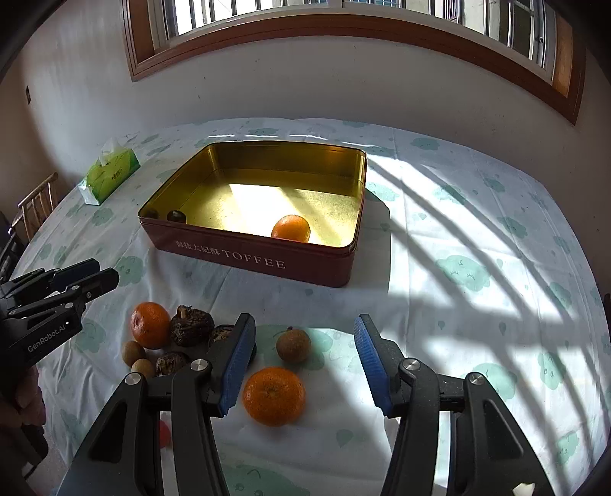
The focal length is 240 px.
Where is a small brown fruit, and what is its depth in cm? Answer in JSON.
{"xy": [293, 345], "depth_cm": 15.5}
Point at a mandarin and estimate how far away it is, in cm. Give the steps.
Pixel: (293, 228)
Edges: (275, 224), (310, 230)
Size in the image = sqrt((310 - 275)**2 + (230 - 224)**2) = 36 px
True size ~ 3.3 cm
Depth = focal length * true size / size in the image = 240 * 3.3 / 36 = 22.0 cm
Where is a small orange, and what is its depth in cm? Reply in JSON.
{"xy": [274, 393], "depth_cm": 12.5}
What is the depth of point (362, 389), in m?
0.150
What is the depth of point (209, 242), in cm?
20.1
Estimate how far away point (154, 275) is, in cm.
22.0
